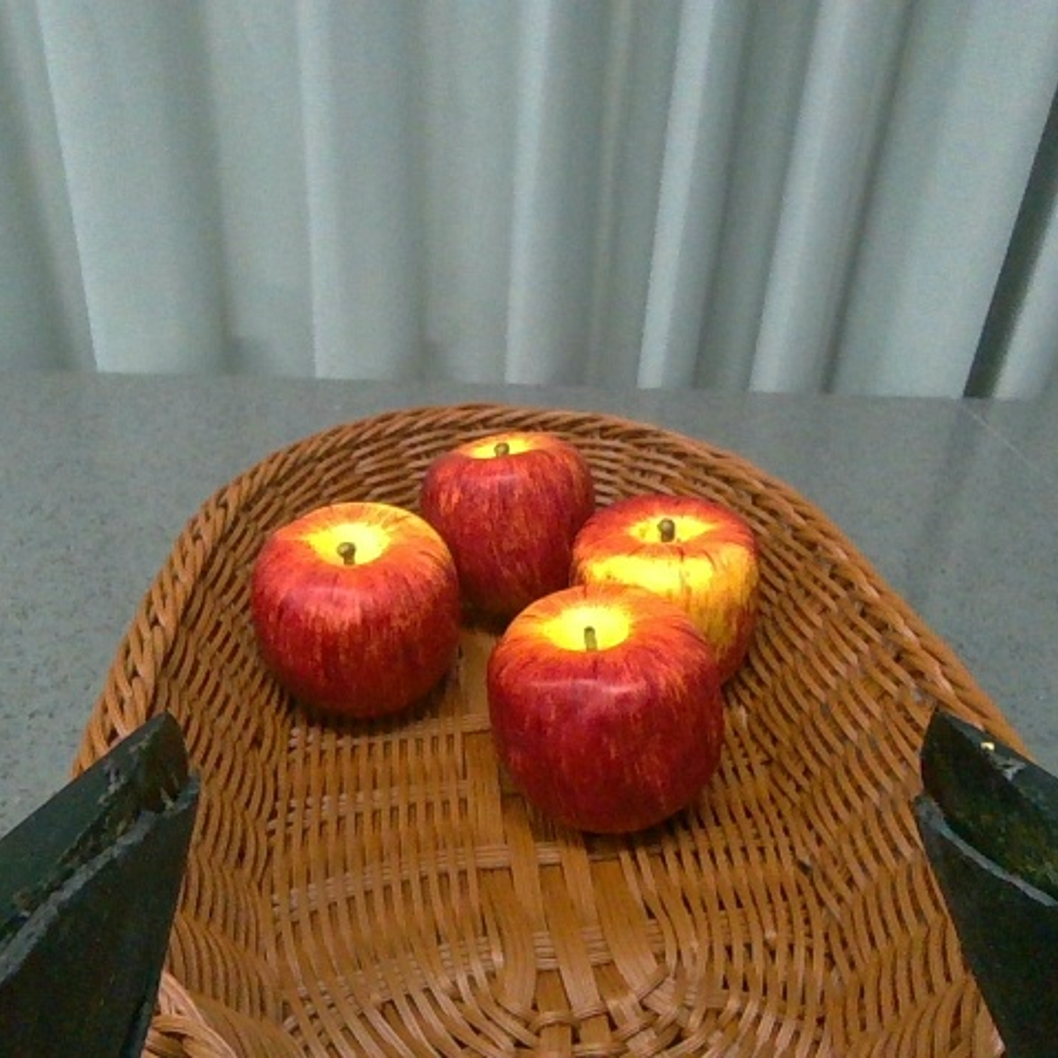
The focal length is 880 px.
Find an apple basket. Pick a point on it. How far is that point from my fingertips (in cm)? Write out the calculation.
Where the fingertips would meet: at (537, 727), depth: about 10.2 cm
Apple basket: at (384, 904), depth: about 24.7 cm
Ahead = object depth - fingertip depth = 24.7 - 10.2 = 14.5 cm
Right of the fingertips: about -3.0 cm
Down from the fingertips: about 8.1 cm
Distance = sqrt(ahead^2 + right^2 + down^2) = sqrt(14.5^2 + (-3.0)^2 + 8.1^2) = 16.9 cm
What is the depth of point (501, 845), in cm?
26.5
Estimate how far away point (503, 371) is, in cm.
66.9
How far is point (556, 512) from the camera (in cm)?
32.5
